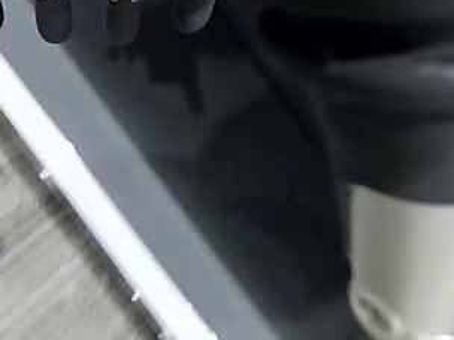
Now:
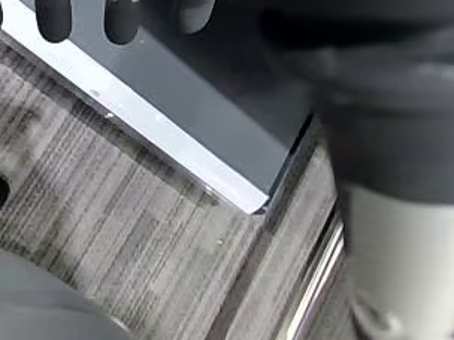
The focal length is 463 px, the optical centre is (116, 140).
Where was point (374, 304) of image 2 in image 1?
on the gripper
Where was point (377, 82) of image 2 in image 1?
on the gripper
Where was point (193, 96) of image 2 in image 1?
out of view
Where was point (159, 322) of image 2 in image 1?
out of view
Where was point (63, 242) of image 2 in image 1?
out of view
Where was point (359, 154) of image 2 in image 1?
on the gripper
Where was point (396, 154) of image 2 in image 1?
on the gripper
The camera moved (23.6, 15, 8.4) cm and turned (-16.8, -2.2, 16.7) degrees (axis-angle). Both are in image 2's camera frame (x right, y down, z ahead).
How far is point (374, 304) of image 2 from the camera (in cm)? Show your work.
Same point in image 1: it moves with the camera, so can't triangulate
Depth by eye ≈ 9.9 cm
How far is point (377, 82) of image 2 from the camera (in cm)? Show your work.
Same point in image 1: it moves with the camera, so can't triangulate
Depth by eye ≈ 6.6 cm
